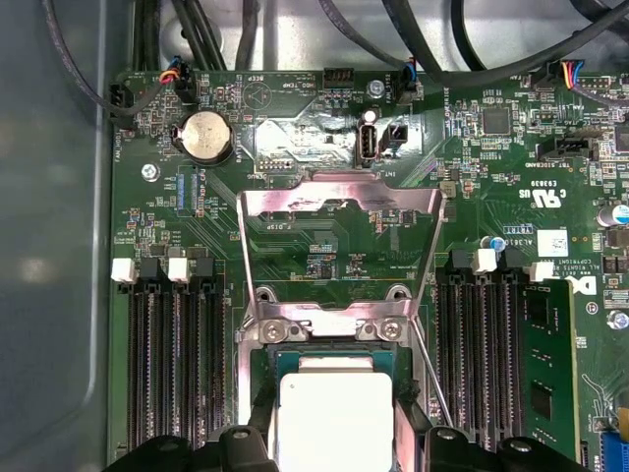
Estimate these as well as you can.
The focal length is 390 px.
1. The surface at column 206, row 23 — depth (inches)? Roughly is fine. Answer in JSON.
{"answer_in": 7}
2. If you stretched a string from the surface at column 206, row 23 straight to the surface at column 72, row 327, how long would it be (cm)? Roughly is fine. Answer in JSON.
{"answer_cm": 14}
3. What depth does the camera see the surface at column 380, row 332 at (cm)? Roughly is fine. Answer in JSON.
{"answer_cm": 15}
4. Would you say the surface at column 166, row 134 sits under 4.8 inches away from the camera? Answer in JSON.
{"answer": false}
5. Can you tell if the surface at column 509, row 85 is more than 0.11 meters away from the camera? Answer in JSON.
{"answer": true}
